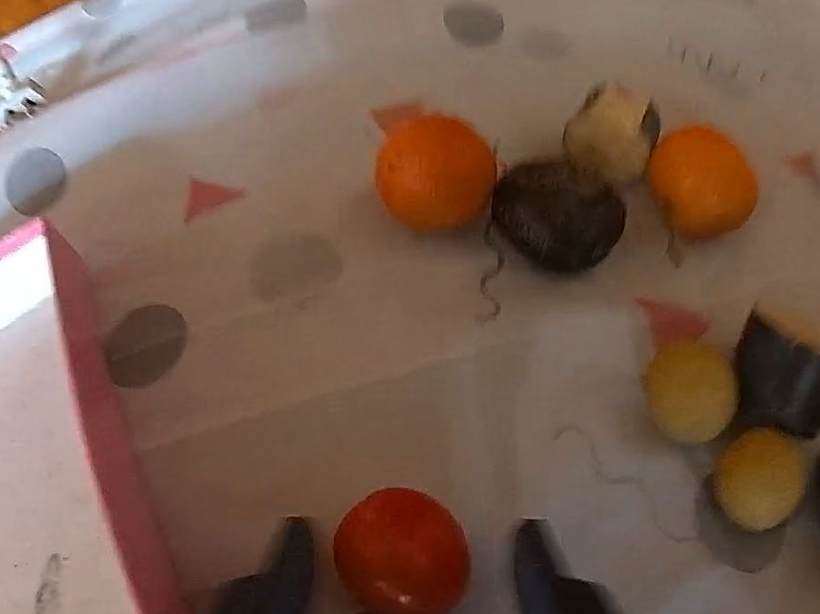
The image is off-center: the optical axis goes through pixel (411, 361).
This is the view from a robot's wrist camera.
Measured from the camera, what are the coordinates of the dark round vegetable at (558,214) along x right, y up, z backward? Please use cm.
[4.4, 5.1, -15.8]

